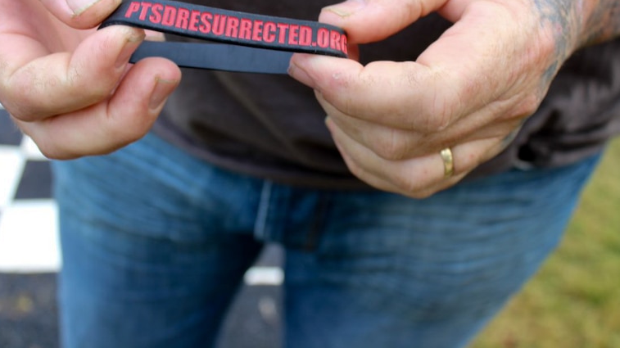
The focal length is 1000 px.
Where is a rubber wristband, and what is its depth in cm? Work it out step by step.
Position in the image: (225, 35)
Opposite edges: (102, 23), (346, 50)
Size in pixels = sqrt((346 - 102)^2 + (50 - 23)^2) = 245 px
Real size ≈ 9.5 cm
Depth = focal length * real size / size in pixels = 1000 * 9.5 / 245 = 38.8 cm
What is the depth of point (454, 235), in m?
0.51
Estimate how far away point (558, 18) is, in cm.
40.2
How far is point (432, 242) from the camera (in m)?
0.51
